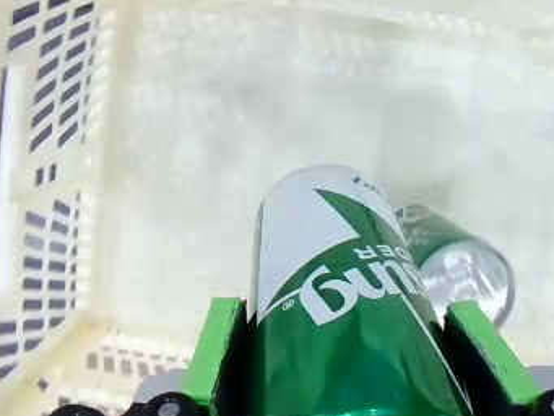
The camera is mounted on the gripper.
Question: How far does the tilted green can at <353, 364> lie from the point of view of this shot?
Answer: Maybe 11.2 centimetres.

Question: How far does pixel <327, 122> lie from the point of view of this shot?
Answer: Maybe 38.3 centimetres.

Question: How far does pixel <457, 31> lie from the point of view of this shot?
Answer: Maybe 36.2 centimetres.

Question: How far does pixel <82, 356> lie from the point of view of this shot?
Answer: Maybe 35.6 centimetres.

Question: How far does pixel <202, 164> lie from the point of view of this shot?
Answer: Maybe 39.1 centimetres.

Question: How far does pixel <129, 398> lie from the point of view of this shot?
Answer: Maybe 31.6 centimetres.

